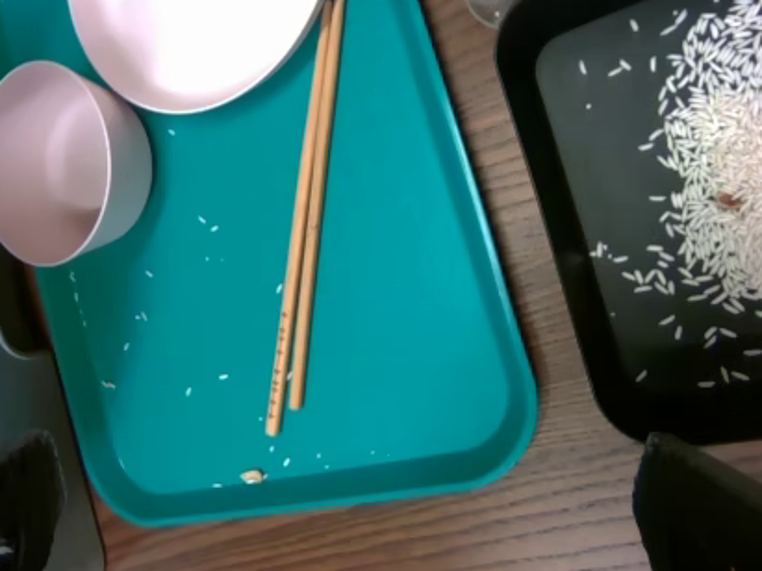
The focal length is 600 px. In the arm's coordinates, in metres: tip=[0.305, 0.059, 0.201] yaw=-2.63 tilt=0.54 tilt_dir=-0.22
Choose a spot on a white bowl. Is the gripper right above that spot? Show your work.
White bowl: pixel (63, 164)
Spot straight below the gripper: (528, 288)
Offset right in the image ≈ -0.296 m
Offset up in the image ≈ 0.063 m
Image right, in the arm's axes = (cos(yaw), sin(yaw)) = (cos(-2.63), sin(-2.63)) = (-0.872, -0.490)
Image up, in the arm's axes = (-sin(yaw), cos(yaw)) = (0.490, -0.872)
Move = offset right × image right + offset up × image up = -0.296 × (-0.872, -0.490) + 0.063 × (0.490, -0.872) = (0.289, 0.090) m
New position = tip + move = (0.305, 0.059) + (0.289, 0.090) = (0.594, 0.149) m
Distance to move = √(0.289² + 0.090²) = 0.303 m
Lined up (within 0.02 m)? 0.303 ≥ 0.02, so no
